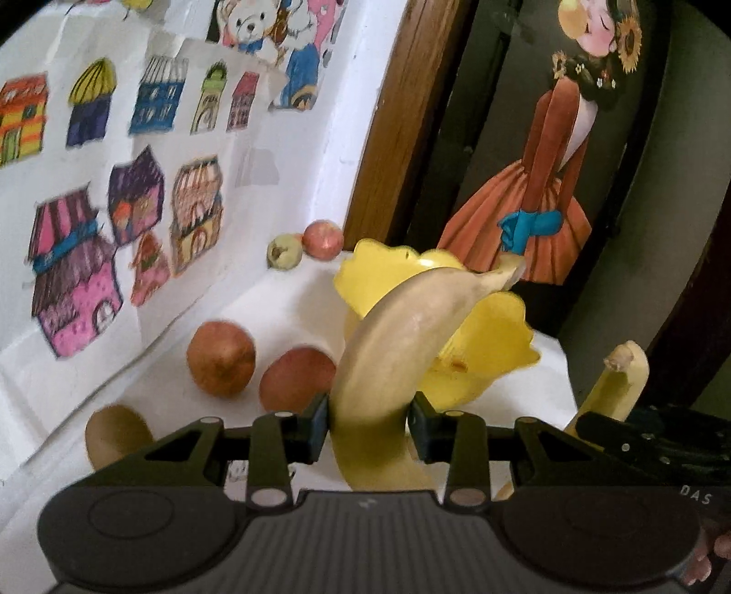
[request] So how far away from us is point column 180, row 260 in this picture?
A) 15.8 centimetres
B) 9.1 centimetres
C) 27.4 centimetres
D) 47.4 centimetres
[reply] C
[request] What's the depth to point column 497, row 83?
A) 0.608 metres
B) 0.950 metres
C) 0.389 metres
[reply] A
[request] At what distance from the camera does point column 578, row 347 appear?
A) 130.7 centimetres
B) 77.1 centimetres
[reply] A
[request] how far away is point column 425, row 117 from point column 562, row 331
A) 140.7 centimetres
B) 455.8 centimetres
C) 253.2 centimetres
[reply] A
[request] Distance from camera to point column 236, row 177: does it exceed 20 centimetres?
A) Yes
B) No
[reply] A
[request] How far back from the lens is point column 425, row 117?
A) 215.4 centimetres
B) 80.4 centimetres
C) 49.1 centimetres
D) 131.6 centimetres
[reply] C
